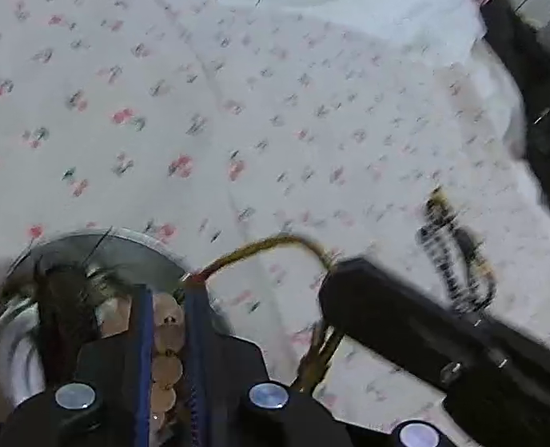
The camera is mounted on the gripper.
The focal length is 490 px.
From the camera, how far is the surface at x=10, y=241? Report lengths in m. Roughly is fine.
0.19 m.
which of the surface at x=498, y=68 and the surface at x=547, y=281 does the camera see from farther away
The surface at x=498, y=68.
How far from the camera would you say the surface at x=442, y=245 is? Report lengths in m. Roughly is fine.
0.43 m.
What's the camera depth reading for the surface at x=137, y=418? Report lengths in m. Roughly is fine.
0.08 m.
